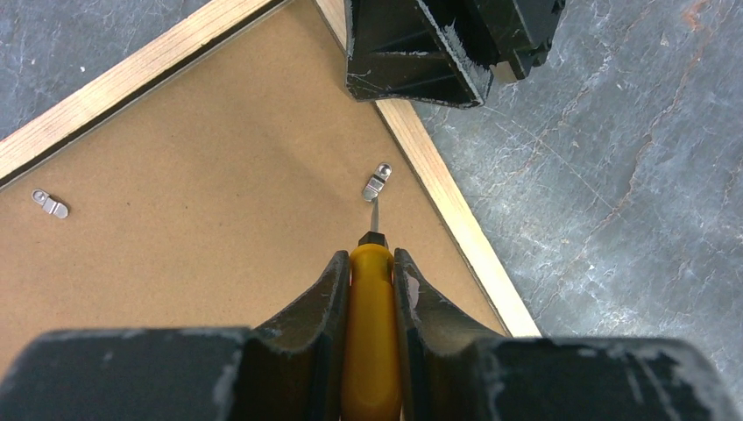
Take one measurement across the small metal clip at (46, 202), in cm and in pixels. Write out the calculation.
Actual span ≈ 2.2 cm
Edges: (32, 193), (67, 216)
Span in pixels = √((67 - 32)² + (216 - 193)²) = 42 px
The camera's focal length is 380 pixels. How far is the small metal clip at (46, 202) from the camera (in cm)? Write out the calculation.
Depth = focal length · actual span / span in pixels = 380 · 2.2 / 42 = 19.9 cm
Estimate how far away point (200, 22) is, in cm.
18.4
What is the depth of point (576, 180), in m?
0.221
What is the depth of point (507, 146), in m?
0.218
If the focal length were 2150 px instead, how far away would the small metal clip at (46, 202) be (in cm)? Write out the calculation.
Depth = focal length · actual span / span in pixels = 2150 · 2.2 / 42 = 112.6 cm
